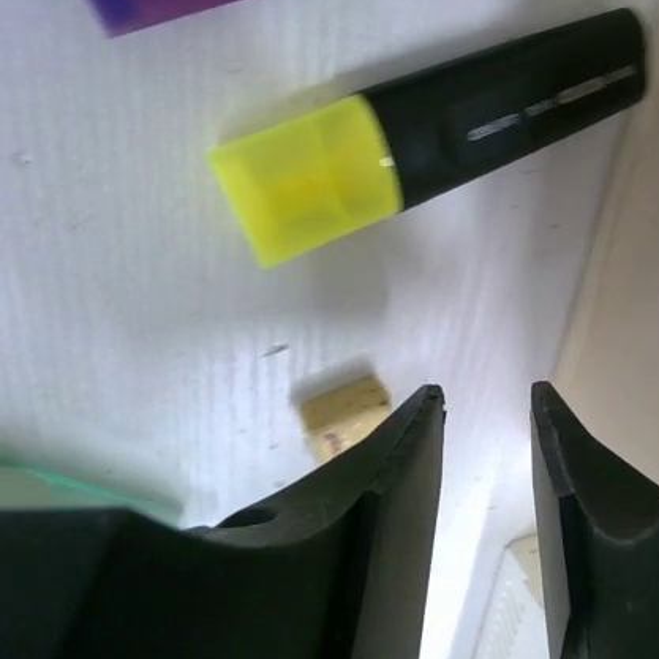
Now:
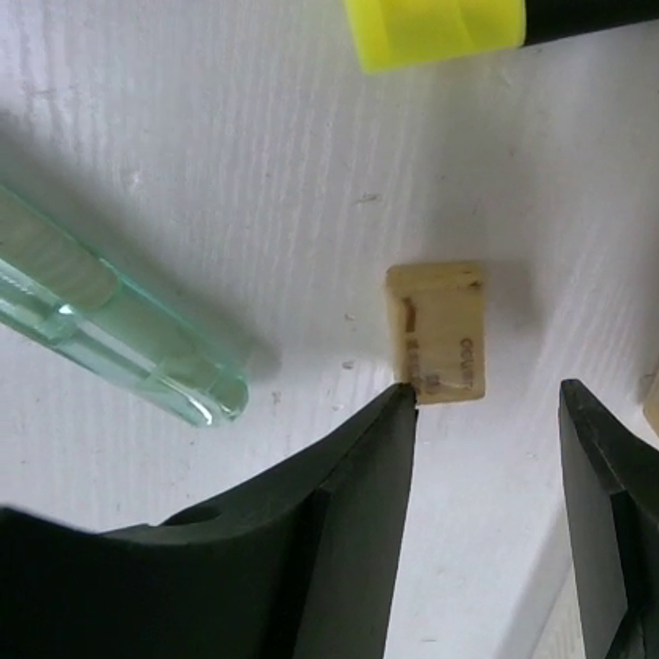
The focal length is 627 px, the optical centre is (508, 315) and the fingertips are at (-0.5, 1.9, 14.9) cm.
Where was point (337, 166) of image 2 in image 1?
[241, 331]
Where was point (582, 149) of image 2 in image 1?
[455, 264]
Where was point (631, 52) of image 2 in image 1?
[484, 183]
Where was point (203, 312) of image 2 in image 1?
[136, 480]
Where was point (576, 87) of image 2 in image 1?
[443, 217]
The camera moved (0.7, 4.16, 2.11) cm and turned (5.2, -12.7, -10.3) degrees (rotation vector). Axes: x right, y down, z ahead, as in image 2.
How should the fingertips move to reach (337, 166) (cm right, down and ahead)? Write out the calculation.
Same point in image 1: (241, 331)
Lens distortion: small
With the camera's turn undone = (241, 331) rotated by (-5.2, 12.7, 10.3) degrees = (389, 352)
Disparity in y = 352 - 166 = 186 px
Pixels from centre = 352 - 315 = 37 px
Depth = (focal length * move down - pixels from centre * move ahead) / disparity = (627 * 4.16 - 37 * 2.11) / 186 = (2608.32 - 78.07) / 186 = 2530.25 / 186 = 13.6 cm
Right of the camera = (x - centre x) * depth / focal length = (337 - 508) * 13.6 / 627 = -3.7 cm
Down from the camera = (y - centre y) * depth / focal length = (166 - 315) * 13.6 / 627 = -3.2 cm
Offset = (right, down, depth) - fingertips = (-3.7, -3.2, 13.6) - (-0.5, 1.9, 14.9) = (-3.2, -5.1, -1.3) cm
Between the fingers? no
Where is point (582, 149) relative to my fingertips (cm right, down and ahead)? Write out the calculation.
Same point in image 1: (455, 264)
Lens distortion: small
With the camera's turn undone = (455, 264) rotated by (-5.2, 12.7, 10.3) degrees = (599, 325)
Disparity in y = 325 - 149 = 176 px
Pixels from centre = 325 - 315 = 10 px
Depth = (focal length * move down - pixels from centre * move ahead) / disparity = (627 * 4.16 - 10 * 2.11) / 176 = (2608.32 - 21.1) / 176 = 2587.22 / 176 = 14.7 cm
Right of the camera = (x - centre x) * depth / focal length = (582 - 508) * 14.7 / 627 = 1.7 cm
Down from the camera = (y - centre y) * depth / focal length = (149 - 315) * 14.7 / 627 = -3.9 cm
Offset = (right, down, depth) - fingertips = (1.7, -3.9, 14.7) - (-0.5, 1.9, 14.9) = (2.2, -5.8, -0.2) cm
Between the fingers? no
